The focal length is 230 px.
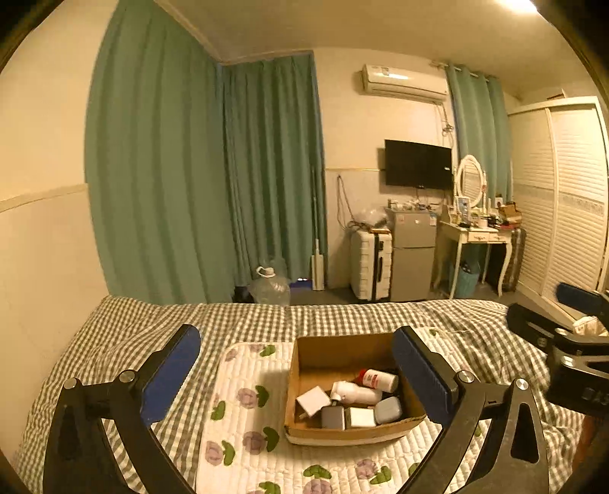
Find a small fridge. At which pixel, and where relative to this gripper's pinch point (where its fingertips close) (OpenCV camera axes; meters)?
(413, 255), offset (0.987, -0.076, 1.661)

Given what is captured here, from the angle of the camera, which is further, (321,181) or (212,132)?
(321,181)

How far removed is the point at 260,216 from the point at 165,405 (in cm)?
225.3

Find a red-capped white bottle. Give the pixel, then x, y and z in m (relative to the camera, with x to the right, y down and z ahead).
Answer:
(379, 380), at (0.157, 0.227, 0.380)

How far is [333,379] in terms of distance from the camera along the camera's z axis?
444mm

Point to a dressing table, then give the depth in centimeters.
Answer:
(478, 236), 159.0 centimeters

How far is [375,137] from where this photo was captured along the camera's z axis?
1.889m

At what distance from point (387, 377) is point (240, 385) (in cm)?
28.9

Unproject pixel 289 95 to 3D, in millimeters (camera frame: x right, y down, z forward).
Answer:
(-56, -1589, 1852)

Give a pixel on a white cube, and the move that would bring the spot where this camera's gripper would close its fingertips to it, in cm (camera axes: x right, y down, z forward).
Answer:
[313,401], offset (3.3, 22.8, 24.7)

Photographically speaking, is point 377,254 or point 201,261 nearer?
point 201,261

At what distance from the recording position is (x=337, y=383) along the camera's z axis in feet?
1.293

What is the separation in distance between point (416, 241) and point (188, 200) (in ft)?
5.808

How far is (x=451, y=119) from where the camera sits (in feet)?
5.597

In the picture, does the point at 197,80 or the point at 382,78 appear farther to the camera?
the point at 382,78

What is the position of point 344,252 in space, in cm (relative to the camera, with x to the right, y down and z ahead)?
(47.6, -7.3, 224.9)

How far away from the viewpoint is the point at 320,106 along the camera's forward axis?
187.2 centimetres

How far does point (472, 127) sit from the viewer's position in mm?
1605

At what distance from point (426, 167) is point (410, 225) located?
67.9 centimetres

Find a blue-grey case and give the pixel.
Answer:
(388, 409)

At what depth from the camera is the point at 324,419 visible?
1.091 feet

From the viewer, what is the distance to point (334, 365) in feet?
1.518

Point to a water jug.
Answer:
(269, 287)
